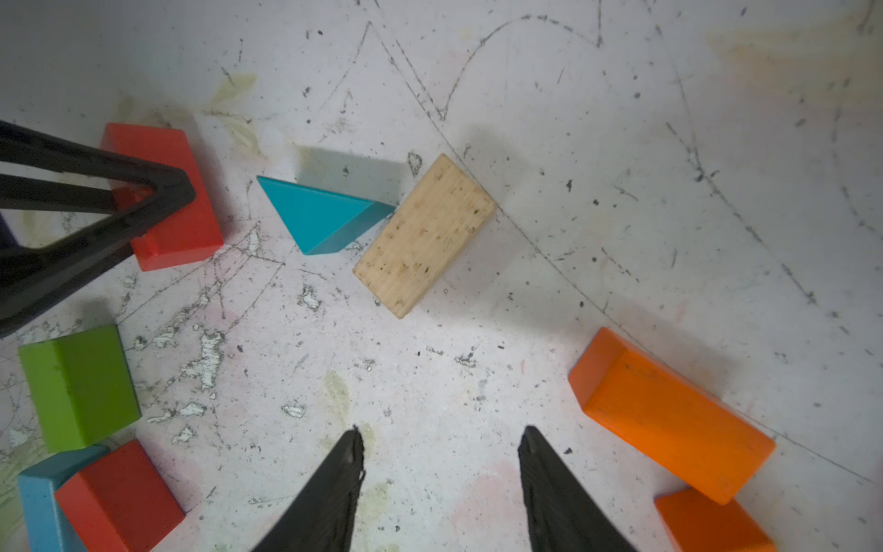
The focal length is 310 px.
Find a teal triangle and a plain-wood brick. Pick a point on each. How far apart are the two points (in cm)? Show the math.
Teal triangle: at (320, 214), depth ≈ 13.2 cm
Plain-wood brick: at (426, 233), depth ≈ 12.5 cm
Difference in the image plane ≈ 4.6 cm
Depth difference = 13.2 − 12.5 = 0.7 cm
Total distance = √(difference in the image plane² + depth difference²) = √(4.6² + 0.7²) = 4.7 cm
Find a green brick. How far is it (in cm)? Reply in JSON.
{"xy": [79, 387], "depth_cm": 17.8}
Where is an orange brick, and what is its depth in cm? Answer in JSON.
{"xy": [668, 411], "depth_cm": 11.5}
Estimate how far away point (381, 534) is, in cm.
17.9
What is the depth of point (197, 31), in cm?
16.6
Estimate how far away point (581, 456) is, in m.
0.15
